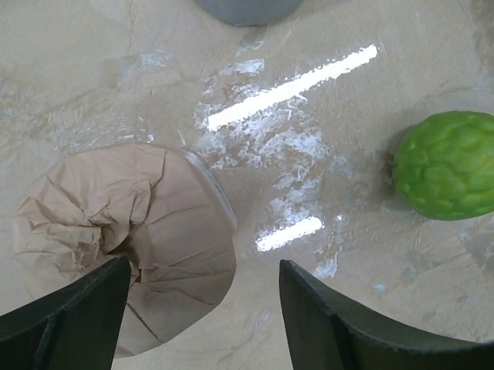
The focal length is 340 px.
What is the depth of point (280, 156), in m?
0.261
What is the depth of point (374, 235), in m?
0.269
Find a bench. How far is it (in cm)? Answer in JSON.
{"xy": [42, 79], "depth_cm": 25.6}
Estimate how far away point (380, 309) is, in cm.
27.8
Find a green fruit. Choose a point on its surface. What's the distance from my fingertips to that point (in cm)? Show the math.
Where the fingertips would meet: at (202, 266), depth ≈ 14.8 cm
Green fruit: at (445, 165), depth ≈ 20.2 cm
Forward = object depth − fingertip depth = 20.2 − 14.8 = 5.4 cm
Right of the fingertips ≈ 14.3 cm
Down from the fingertips ≈ -5.2 cm
Straight-line distance = √(forward² + right² + down²) = √(5.4² + 14.3² + (-5.2)²) = 16.1 cm
